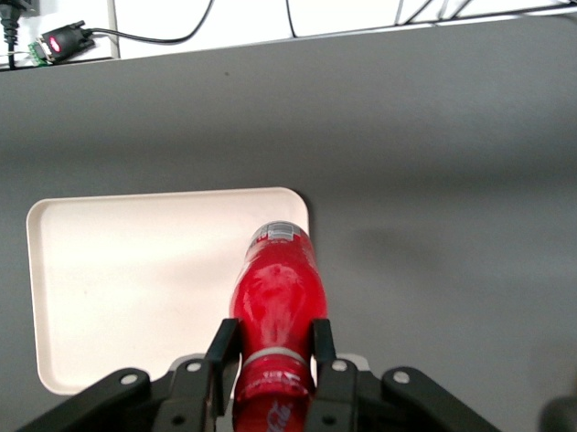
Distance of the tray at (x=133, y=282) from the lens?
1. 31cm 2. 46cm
2

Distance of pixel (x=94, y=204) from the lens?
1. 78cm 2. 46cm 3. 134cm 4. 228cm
2

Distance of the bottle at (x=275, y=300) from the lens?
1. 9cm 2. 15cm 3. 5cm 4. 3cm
2

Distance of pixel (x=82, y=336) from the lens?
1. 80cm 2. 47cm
2

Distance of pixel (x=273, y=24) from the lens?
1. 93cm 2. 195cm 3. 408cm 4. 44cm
4

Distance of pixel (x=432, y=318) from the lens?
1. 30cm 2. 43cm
2

